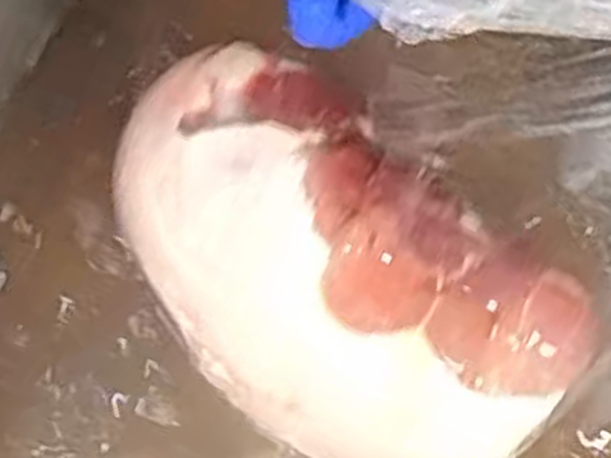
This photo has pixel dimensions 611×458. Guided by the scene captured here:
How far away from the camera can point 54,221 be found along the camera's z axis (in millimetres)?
612

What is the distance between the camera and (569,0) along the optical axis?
397 mm

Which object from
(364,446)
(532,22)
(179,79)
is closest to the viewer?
(532,22)

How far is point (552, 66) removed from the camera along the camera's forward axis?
1.449ft

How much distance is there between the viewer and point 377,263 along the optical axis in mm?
534

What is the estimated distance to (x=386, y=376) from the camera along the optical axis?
21.07 inches

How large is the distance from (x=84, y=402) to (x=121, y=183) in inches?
5.38

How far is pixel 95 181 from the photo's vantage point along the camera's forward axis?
0.63m

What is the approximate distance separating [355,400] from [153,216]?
16.0 centimetres

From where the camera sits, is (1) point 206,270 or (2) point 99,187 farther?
(2) point 99,187

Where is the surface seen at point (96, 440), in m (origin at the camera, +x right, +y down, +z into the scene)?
(-0.126, 0.128, 0.590)

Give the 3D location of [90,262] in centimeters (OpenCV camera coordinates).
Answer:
(-13.5, 2.1, 61.3)

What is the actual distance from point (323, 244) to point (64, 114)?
0.21m

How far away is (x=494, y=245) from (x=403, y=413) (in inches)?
4.09

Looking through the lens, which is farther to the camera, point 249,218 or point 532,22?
point 249,218

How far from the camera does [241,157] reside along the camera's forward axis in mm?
568

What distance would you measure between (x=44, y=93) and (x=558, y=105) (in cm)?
34.2

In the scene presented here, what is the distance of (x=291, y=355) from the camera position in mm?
549

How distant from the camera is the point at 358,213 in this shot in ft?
1.79

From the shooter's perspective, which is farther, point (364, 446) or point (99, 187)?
point (99, 187)

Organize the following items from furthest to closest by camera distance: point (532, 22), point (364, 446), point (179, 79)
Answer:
1. point (179, 79)
2. point (364, 446)
3. point (532, 22)

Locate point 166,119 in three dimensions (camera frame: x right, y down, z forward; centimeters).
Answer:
(-8.4, -6.7, 59.8)

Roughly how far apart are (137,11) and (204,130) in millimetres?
126
